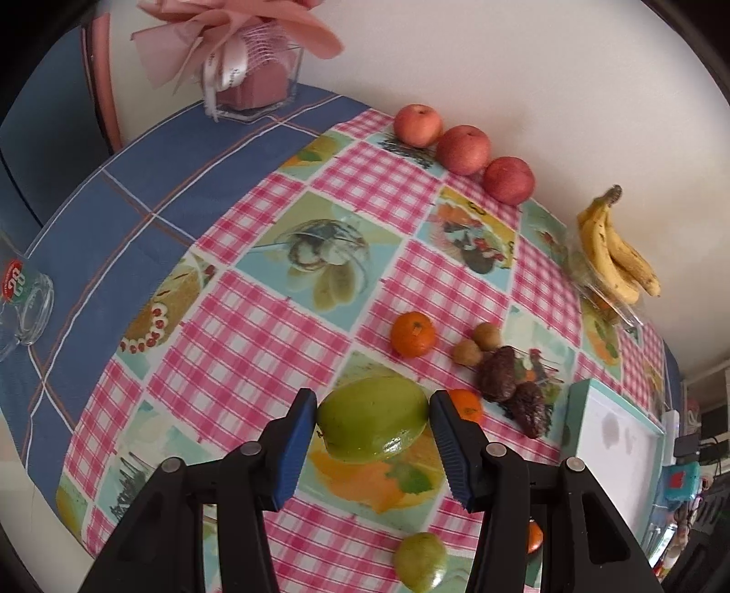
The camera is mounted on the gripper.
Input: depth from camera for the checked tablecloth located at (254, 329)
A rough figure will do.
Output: 0.20 m
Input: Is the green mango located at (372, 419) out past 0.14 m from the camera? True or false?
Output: false
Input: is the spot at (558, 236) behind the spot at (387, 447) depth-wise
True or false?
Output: true
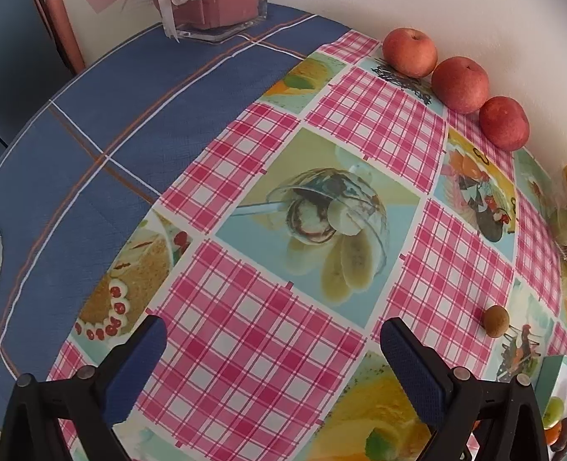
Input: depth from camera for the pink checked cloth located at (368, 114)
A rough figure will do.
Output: 0.21 m
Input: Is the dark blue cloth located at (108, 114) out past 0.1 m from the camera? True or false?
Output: true
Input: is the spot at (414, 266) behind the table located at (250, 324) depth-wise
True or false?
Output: true
